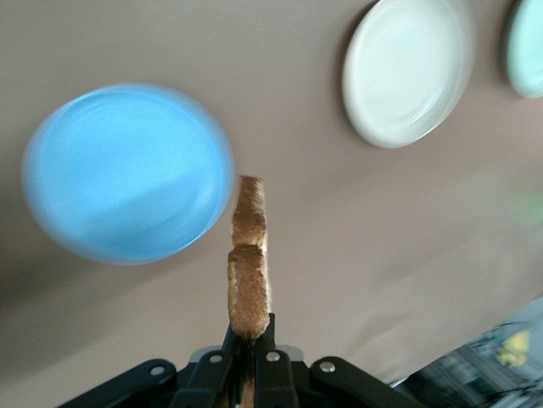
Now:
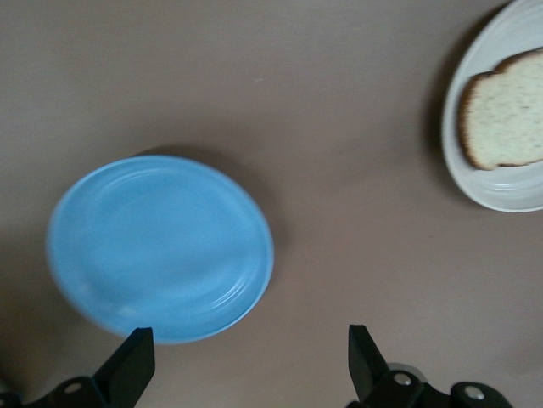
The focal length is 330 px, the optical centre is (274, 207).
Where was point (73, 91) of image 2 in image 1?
[53, 27]
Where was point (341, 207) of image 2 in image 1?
[276, 142]
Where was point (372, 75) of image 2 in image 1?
[297, 39]
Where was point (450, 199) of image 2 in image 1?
[351, 138]
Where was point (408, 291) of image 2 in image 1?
[326, 212]
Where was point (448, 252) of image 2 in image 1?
[351, 180]
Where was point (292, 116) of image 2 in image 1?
[240, 66]
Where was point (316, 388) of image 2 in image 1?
hidden
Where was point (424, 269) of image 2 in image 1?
[336, 193]
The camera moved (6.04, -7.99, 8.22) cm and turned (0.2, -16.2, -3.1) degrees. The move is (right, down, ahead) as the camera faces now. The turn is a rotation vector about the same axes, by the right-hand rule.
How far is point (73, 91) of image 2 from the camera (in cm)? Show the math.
Match in image 1: (53, 27)
Lens distortion: small
Corrected for the turn = (53, 27) rotated by (-0.2, 16.2, 3.1) degrees = (178, 43)
Parallax in x = 178 - 73 = 105 px
Pixels from centre = 178 - 274 = -96 px
Depth = (focal length · move right - pixels from centre · move ahead) / parallax = (330 · 6.04 - (-96) · 8.22) / 105 = (1993.2 - (-789.12)) / 105 = 2782.32 / 105 = 26.5 cm
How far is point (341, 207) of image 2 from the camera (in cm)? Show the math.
Match in image 1: (276, 142)
Lens distortion: small
Corrected for the turn = (276, 142) rotated by (-0.2, 16.2, 3.1) degrees = (376, 143)
Parallax in y = 143 - 207 = -64 px
Pixels from centre = 143 - 207 = -64 px
Depth = (focal length · move down - pixels from centre · move ahead) / parallax = (330 · (-7.99) - (-64) · 8.22) / (-64) = (-2636.7 - (-526.08)) / (-64) = -2110.62 / (-64) = 33.0 cm
